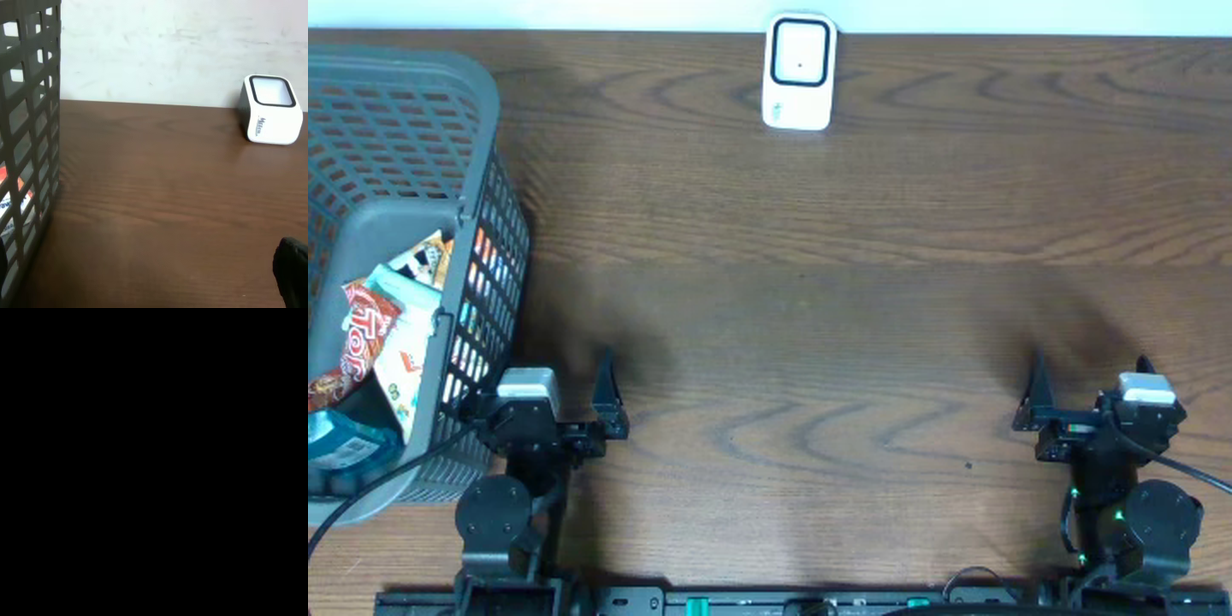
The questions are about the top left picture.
end effector lateral offset to the scanner @ (273, 109) - 22.6 centimetres right
the scanner @ (273, 109) forward distance from tips along the tool axis - 38.0 centimetres
